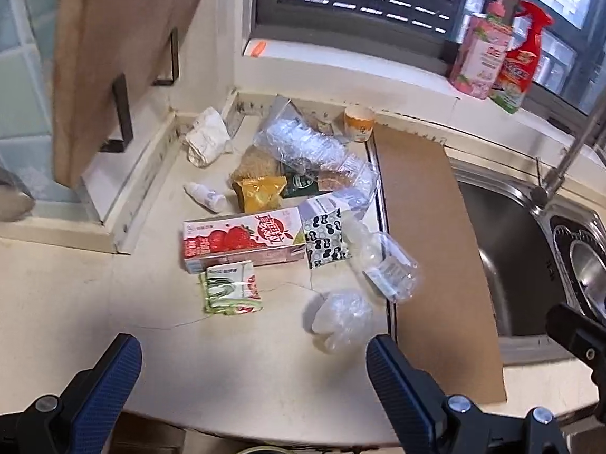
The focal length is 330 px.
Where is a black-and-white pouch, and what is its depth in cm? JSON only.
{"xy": [323, 235], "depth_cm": 41.1}
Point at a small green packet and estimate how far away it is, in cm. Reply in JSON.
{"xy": [230, 287], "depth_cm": 37.5}
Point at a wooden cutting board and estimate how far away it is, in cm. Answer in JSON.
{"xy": [121, 36], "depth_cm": 20.2}
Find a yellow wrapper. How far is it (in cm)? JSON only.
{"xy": [258, 191], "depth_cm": 40.9}
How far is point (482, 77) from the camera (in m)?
0.54
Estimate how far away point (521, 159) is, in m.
0.62
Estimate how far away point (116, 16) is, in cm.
17.3
